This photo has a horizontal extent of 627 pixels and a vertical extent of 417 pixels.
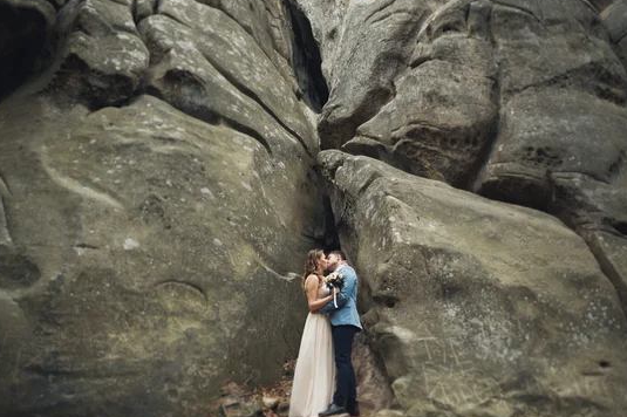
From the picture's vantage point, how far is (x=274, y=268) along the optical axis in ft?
30.9

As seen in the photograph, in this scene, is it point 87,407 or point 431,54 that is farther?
point 431,54

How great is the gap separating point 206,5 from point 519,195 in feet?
31.8

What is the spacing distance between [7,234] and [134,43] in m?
4.99

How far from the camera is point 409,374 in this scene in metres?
6.93

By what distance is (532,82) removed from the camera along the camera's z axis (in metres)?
10.8

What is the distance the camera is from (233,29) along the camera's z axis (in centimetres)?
1372

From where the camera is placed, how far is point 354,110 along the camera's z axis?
12.7 m

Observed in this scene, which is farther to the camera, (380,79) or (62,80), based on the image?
(380,79)

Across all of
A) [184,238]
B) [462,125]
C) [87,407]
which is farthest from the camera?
[462,125]

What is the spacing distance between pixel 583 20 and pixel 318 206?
25.1ft

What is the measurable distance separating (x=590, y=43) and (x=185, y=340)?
10.7m

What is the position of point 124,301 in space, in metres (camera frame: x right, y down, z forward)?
(-2.82, 1.39, 7.43)

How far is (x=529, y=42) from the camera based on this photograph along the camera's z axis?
11382 millimetres

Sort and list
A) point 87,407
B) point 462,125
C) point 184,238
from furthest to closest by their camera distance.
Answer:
point 462,125
point 184,238
point 87,407

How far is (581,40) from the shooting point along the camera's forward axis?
11435mm

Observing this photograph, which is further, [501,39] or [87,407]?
[501,39]

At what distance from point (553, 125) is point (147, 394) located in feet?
28.6

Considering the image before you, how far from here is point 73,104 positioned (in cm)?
967

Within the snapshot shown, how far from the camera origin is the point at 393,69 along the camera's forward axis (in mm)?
12880

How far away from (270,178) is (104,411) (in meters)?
5.71

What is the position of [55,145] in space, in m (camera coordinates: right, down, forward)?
(-4.61, -1.12, 8.91)

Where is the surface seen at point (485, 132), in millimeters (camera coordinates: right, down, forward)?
(3600, -1578, 10520)
